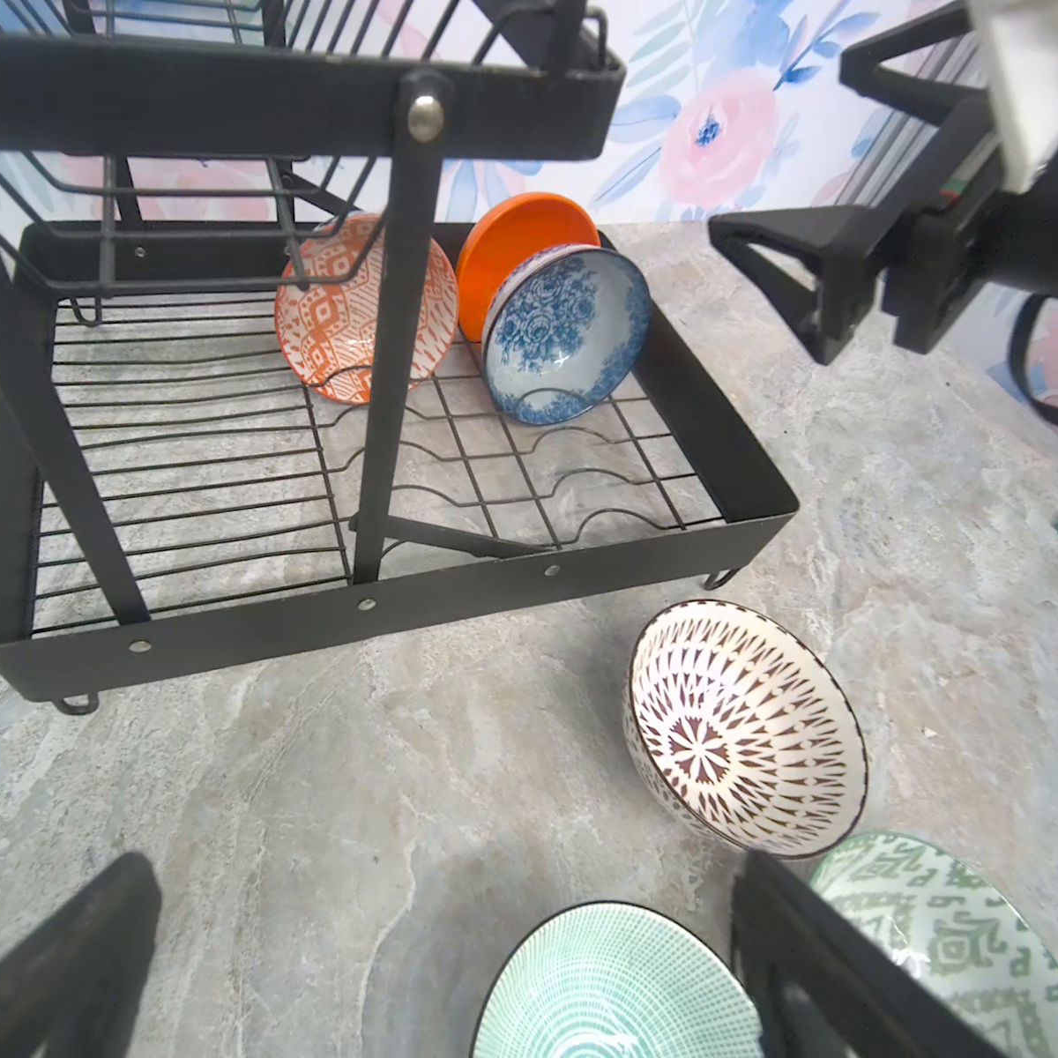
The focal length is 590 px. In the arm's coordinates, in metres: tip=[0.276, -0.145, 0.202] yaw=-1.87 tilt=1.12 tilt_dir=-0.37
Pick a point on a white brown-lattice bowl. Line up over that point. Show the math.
White brown-lattice bowl: pixel (744, 743)
Spot straight below the gripper: (369, 972)
Error right in the image ≈ 0.190 m
Error up in the image ≈ 0.093 m
Image right, in the arm's axes = (cos(yaw), sin(yaw)) = (cos(-1.87), sin(-1.87)) = (-0.295, -0.956)
Image up, in the arm's axes = (-sin(yaw), cos(yaw)) = (0.956, -0.295)
Move = error right × image right + error up × image up = 0.190 × (-0.295, -0.956) + 0.093 × (0.956, -0.295) = (0.033, -0.209) m
New position = tip + move = (0.276, -0.145) + (0.033, -0.209) = (0.309, -0.354) m
Distance to move = √(0.033² + (-0.209)²) = 0.212 m
Lined up already (within 0.02 m)? 0.212 ≥ 0.02, so no
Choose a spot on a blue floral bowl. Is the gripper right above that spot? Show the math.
Blue floral bowl: pixel (568, 314)
Spot straight below the gripper: (369, 972)
Error right in the image ≈ 0.113 m
Error up in the image ≈ 0.364 m
Image right, in the arm's axes = (cos(yaw), sin(yaw)) = (cos(-1.87), sin(-1.87)) = (-0.295, -0.956)
Image up, in the arm's axes = (-sin(yaw), cos(yaw)) = (0.956, -0.295)
Move = error right × image right + error up × image up = 0.113 × (-0.295, -0.956) + 0.364 × (0.956, -0.295) = (0.315, -0.215) m
New position = tip + move = (0.276, -0.145) + (0.315, -0.215) = (0.591, -0.360) m
Distance to move = √(0.315² + (-0.215)²) = 0.381 m
Lined up (within 0.02 m)? 0.381 ≥ 0.02, so no
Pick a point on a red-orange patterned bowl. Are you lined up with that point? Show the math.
Red-orange patterned bowl: pixel (327, 317)
Spot straight below the gripper: (369, 972)
Error right in the image ≈ -0.057 m
Error up in the image ≈ 0.344 m
Image right, in the arm's axes = (cos(yaw), sin(yaw)) = (cos(-1.87), sin(-1.87)) = (-0.295, -0.956)
Image up, in the arm's axes = (-sin(yaw), cos(yaw)) = (0.956, -0.295)
Move = error right × image right + error up × image up = -0.057 × (-0.295, -0.956) + 0.344 × (0.956, -0.295) = (0.346, -0.047) m
New position = tip + move = (0.276, -0.145) + (0.346, -0.047) = (0.622, -0.192) m
Distance to move = √(0.346² + (-0.047)²) = 0.349 m
Lined up (within 0.02 m)? 0.349 ≥ 0.02, so no
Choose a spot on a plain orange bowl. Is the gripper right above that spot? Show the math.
Plain orange bowl: pixel (532, 222)
Spot straight below the gripper: (369, 972)
Error right in the image ≈ 0.078 m
Error up in the image ≈ 0.396 m
Image right, in the arm's axes = (cos(yaw), sin(yaw)) = (cos(-1.87), sin(-1.87)) = (-0.295, -0.956)
Image up, in the arm's axes = (-sin(yaw), cos(yaw)) = (0.956, -0.295)
Move = error right × image right + error up × image up = 0.078 × (-0.295, -0.956) + 0.396 × (0.956, -0.295) = (0.356, -0.191) m
New position = tip + move = (0.276, -0.145) + (0.356, -0.191) = (0.632, -0.336) m
Distance to move = √(0.356² + (-0.191)²) = 0.404 m
Lined up (within 0.02 m)? 0.404 ≥ 0.02, so no
